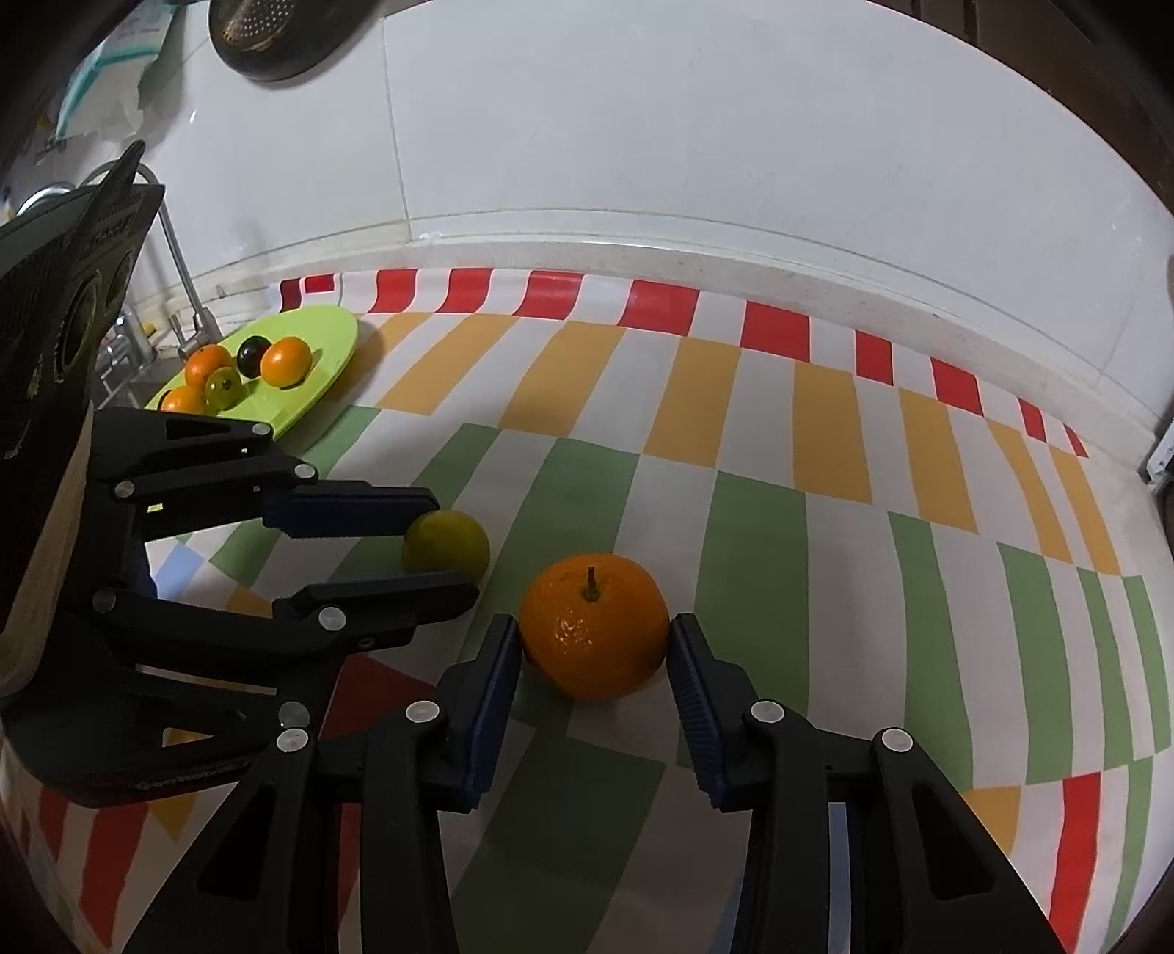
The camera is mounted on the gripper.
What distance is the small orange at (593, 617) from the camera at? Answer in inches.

4.1 in

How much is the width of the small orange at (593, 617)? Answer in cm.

3.8 cm

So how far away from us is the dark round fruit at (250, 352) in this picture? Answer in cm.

23.5 cm

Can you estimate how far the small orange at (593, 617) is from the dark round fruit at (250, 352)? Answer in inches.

11.9 in

